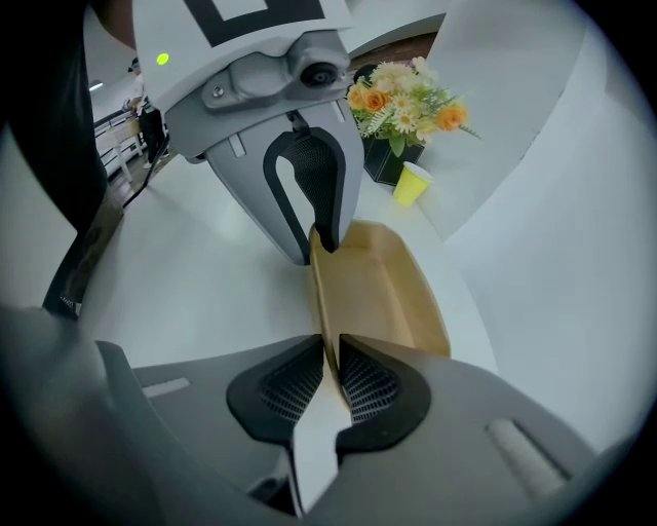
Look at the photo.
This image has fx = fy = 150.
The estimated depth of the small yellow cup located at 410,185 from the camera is 0.27 m.
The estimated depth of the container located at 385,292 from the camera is 0.17 m.
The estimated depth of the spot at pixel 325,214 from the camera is 0.12 m.
